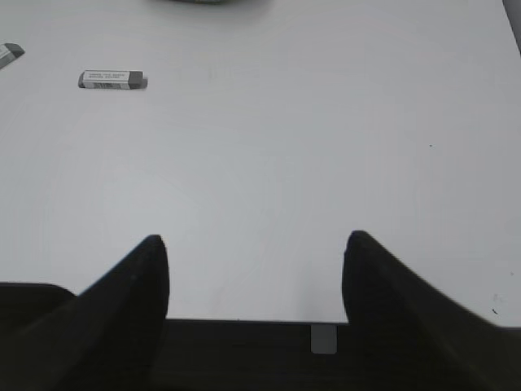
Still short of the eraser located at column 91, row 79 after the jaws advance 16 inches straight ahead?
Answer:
nope
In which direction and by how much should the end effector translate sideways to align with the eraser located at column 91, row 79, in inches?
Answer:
6.1 to the left
